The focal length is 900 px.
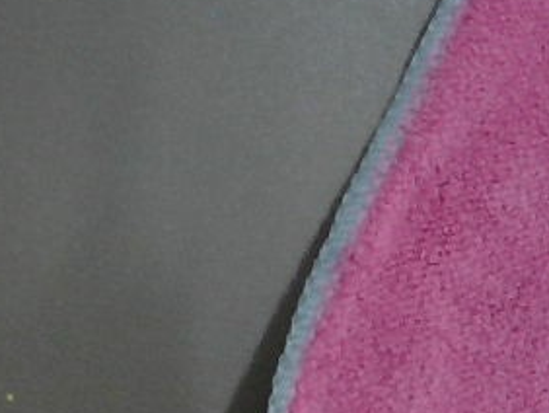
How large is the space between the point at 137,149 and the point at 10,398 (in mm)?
50

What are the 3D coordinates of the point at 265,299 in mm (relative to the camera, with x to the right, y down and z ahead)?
(-2, 18, 177)

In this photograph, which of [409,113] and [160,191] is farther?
[409,113]

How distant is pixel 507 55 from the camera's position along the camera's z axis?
20.8 centimetres

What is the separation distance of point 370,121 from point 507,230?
4.0cm

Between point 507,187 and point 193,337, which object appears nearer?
point 193,337

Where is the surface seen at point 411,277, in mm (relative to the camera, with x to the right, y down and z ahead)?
(29, 15, 190)

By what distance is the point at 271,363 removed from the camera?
176 mm

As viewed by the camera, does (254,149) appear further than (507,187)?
No

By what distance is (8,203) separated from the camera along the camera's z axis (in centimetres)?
15.7

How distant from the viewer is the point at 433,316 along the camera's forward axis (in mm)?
191

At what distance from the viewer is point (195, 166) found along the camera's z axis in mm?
173

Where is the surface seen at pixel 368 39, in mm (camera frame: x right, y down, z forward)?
(20, -35, 194)

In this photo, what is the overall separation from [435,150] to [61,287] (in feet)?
0.279

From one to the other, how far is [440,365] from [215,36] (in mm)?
82

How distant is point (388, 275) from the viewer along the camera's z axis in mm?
187

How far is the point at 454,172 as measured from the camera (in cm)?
19.8

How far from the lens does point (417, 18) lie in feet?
0.656

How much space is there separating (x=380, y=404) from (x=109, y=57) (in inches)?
3.40

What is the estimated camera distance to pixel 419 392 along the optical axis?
0.186m
